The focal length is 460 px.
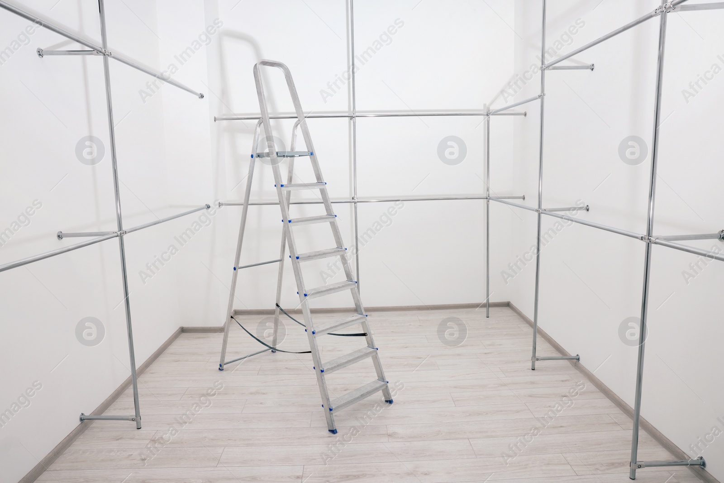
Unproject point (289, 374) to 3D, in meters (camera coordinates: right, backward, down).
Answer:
(-0.46, -2.91, 0.84)

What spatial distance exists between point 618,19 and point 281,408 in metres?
2.70

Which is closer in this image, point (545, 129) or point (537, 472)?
point (537, 472)

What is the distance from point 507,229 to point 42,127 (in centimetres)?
336

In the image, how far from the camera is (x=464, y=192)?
395 cm

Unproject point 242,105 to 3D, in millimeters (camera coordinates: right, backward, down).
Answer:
(-981, -3766, -1117)

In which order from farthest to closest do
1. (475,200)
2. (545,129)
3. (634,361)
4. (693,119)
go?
(475,200)
(545,129)
(634,361)
(693,119)

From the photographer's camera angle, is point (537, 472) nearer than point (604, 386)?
Yes

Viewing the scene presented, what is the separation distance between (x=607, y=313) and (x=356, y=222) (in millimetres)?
1801

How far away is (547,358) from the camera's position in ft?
9.23

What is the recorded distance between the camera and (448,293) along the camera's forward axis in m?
4.09

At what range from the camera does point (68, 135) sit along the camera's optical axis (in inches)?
86.0

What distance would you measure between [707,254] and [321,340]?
254cm

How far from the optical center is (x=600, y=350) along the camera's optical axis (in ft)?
8.46

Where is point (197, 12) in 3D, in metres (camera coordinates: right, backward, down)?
(-1.20, -3.33, -1.66)

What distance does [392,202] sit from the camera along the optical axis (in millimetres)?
3924

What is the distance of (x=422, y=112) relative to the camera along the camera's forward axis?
3854 mm

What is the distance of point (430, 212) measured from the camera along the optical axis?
398cm

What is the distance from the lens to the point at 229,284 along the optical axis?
3.67 m

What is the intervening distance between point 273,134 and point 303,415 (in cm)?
239

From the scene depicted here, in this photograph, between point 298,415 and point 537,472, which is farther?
point 298,415

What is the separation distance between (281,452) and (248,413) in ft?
1.40

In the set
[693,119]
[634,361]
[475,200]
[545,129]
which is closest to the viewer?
[693,119]
